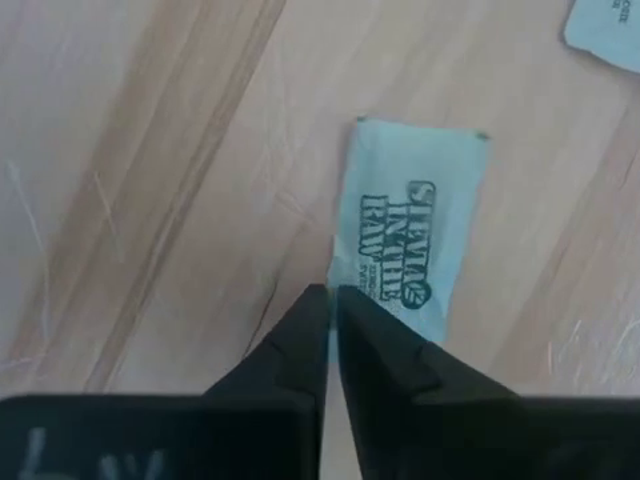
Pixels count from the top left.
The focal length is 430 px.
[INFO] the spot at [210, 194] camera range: 0.084 meters.
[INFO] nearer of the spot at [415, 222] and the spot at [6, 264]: The spot at [6, 264].
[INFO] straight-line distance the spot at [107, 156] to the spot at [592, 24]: 0.110 meters.
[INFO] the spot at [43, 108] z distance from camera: 0.073 meters.
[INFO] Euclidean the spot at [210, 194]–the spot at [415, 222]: 0.047 meters.
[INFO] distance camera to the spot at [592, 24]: 0.102 meters.
